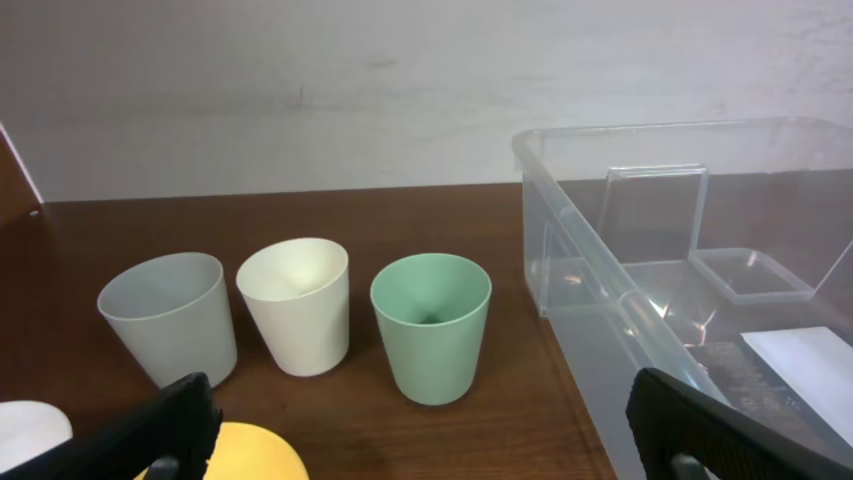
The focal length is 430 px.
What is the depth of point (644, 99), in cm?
58.2
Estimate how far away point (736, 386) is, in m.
0.298
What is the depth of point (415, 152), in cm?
61.0
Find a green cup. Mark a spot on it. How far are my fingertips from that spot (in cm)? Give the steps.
Where the fingertips would meet: at (423, 394), depth ≈ 9.5 cm
Green cup: at (431, 288), depth ≈ 32.0 cm
Forward = object depth - fingertip depth = 32.0 - 9.5 = 22.5 cm
Right of the fingertips ≈ 0.3 cm
Down from the fingertips ≈ 0.1 cm
Total distance = √(forward² + right² + down²) = √(22.5² + 0.3² + 0.1²) = 22.5 cm
